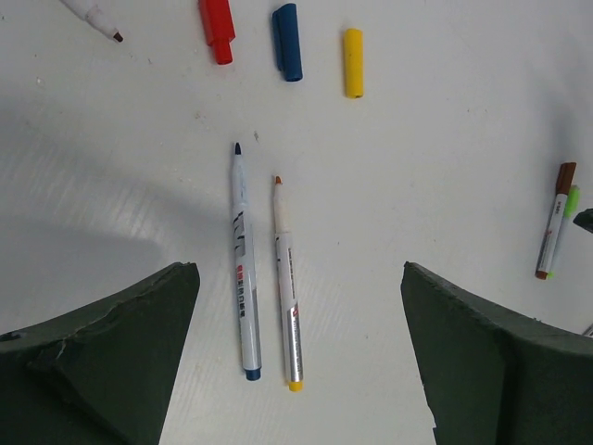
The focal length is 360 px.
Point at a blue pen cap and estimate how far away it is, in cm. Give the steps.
Pixel: (284, 23)
Endpoints: (275, 43), (299, 41)
Span in pixels = sqrt((299 - 275)^2 + (43 - 41)^2) = 24 px
Physical span: about 1.4 cm
Depth = focal length * physical span / span in pixels = 360 * 1.4 / 24 = 21.0 cm
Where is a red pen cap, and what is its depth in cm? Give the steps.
Pixel: (220, 39)
Endpoints: (205, 33), (232, 28)
Span in pixels = sqrt((232 - 205)^2 + (33 - 28)^2) = 27 px
Physical span: about 1.4 cm
Depth = focal length * physical span / span in pixels = 360 * 1.4 / 27 = 18.7 cm
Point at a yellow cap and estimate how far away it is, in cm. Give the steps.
Pixel: (353, 36)
Endpoints: (353, 29), (353, 97)
Span in pixels = 97 - 29 = 68 px
Physical span: about 4.2 cm
Depth = focal length * physical span / span in pixels = 360 * 4.2 / 68 = 22.2 cm
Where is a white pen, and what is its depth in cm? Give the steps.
Pixel: (289, 303)
Endpoints: (279, 178), (296, 391)
Span in pixels = sqrt((296 - 279)^2 + (391 - 178)^2) = 214 px
Physical span: about 13.2 cm
Depth = focal length * physical span / span in pixels = 360 * 13.2 / 214 = 22.2 cm
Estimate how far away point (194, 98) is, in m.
0.19
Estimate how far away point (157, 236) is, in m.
0.18
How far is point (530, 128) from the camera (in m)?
0.37
